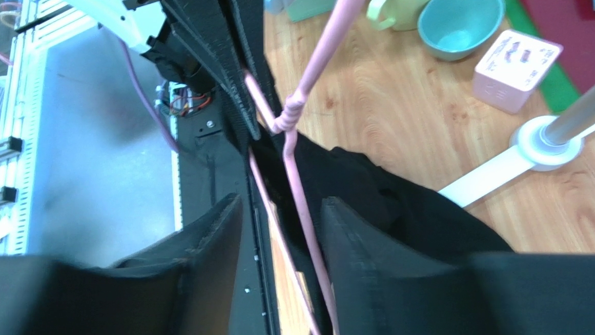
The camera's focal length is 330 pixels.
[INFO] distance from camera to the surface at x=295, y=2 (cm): 50.3
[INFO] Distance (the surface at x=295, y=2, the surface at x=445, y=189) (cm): 34.7
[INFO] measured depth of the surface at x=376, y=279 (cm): 6.6
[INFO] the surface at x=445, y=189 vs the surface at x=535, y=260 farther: surface at x=445, y=189
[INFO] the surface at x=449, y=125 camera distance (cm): 42.7
